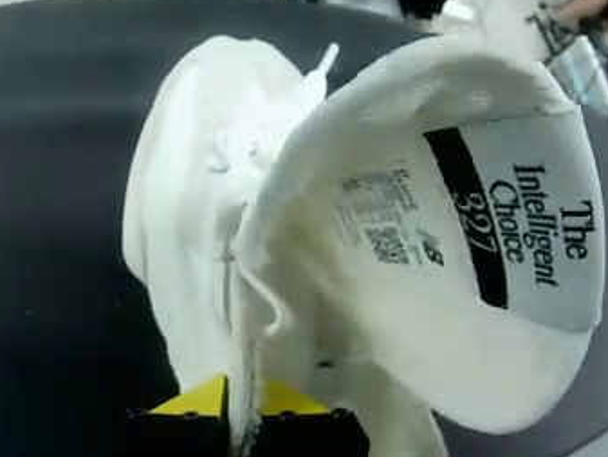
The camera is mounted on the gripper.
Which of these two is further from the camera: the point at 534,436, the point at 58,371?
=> the point at 534,436
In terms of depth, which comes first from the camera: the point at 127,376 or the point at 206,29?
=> the point at 127,376
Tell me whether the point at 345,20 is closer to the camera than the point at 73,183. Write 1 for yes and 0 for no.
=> 0
